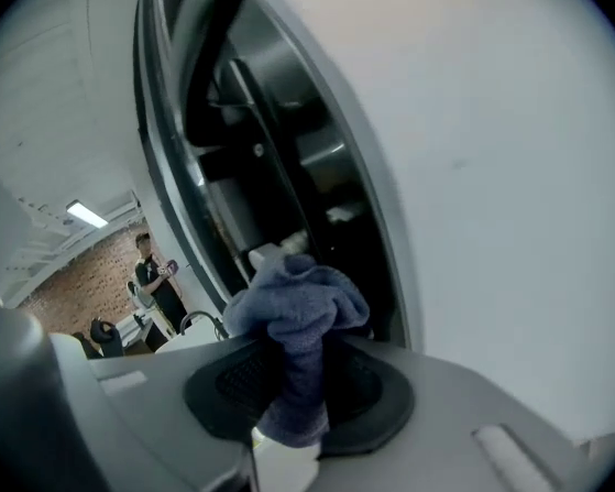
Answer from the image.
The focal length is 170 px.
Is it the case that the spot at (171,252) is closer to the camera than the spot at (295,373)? nope
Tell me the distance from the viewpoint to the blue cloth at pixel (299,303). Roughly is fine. Its depth is about 0.09 m.
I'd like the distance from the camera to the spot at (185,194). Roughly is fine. Close to 0.12 m.
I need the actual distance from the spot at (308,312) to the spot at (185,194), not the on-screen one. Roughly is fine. About 0.14 m, straight-line.
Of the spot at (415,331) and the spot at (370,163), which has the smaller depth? The nearer one is the spot at (370,163).
